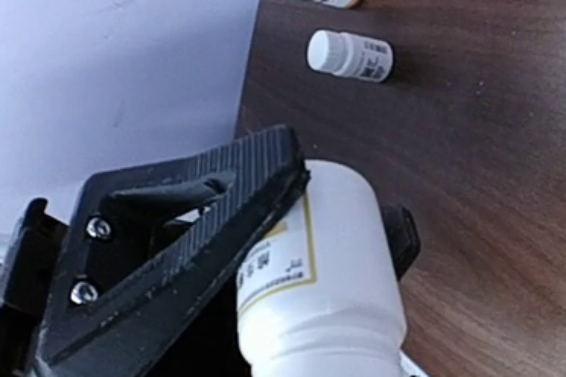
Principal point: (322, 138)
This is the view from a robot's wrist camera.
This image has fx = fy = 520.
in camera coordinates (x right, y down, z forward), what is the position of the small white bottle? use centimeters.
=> (2.0, -5.9, 36.7)
